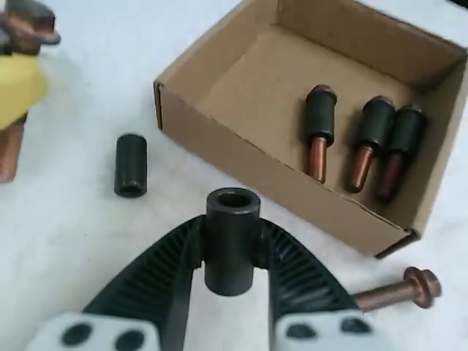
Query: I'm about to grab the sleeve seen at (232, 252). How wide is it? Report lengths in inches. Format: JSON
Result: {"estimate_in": 0.8}
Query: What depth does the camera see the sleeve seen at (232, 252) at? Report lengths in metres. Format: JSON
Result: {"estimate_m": 0.117}
